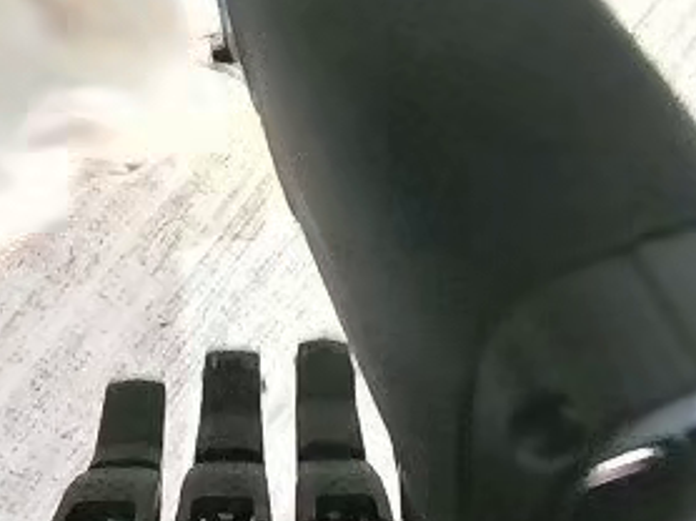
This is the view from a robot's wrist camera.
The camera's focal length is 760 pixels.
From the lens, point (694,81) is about 174.4 centimetres away.
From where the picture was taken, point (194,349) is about 111.2 centimetres away.
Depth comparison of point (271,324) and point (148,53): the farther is point (271,324).
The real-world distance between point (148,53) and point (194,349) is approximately 63.4 centimetres.
